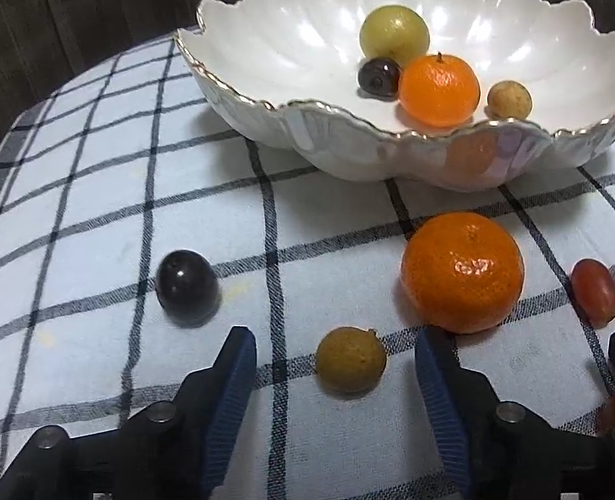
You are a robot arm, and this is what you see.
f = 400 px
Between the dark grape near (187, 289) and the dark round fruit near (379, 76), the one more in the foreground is the dark grape.
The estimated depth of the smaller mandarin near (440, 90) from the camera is 190 millimetres.
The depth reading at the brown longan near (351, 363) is 121 millimetres.
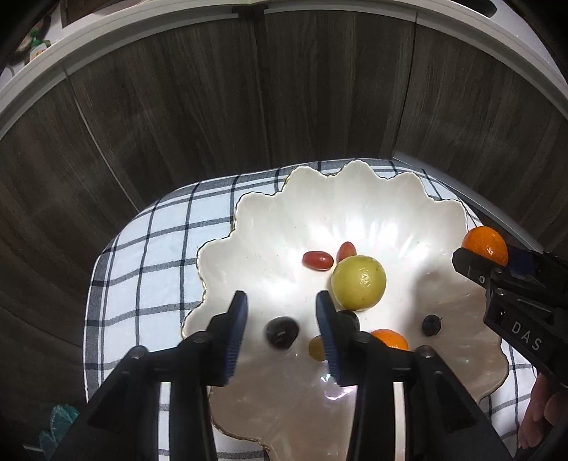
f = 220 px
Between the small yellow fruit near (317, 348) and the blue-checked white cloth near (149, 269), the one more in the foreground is the small yellow fruit.
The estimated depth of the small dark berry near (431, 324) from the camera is 157 millimetres.
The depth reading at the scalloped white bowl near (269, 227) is 203 millimetres.
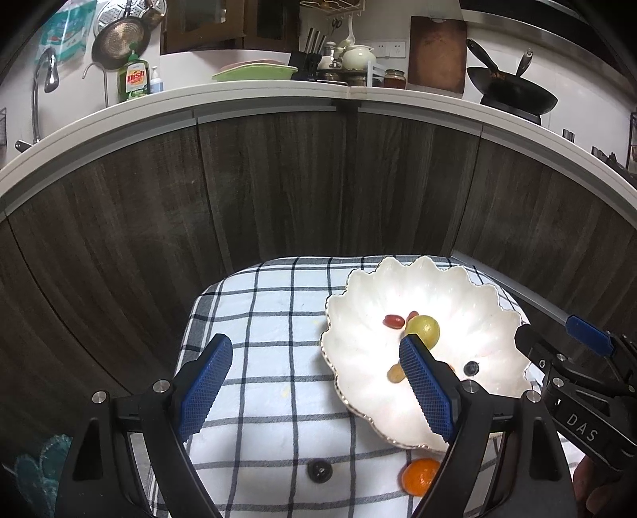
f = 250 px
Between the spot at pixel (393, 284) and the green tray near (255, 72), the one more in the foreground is the spot at pixel (393, 284).
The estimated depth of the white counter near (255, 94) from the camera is 373 millimetres.
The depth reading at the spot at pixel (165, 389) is 67 millimetres.
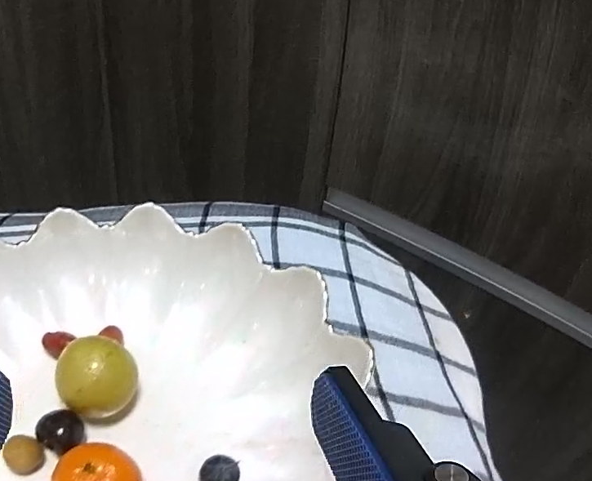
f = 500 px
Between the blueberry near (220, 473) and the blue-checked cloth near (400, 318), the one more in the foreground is the blueberry.
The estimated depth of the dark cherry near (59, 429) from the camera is 236 millimetres.
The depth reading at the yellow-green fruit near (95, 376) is 248 millimetres.
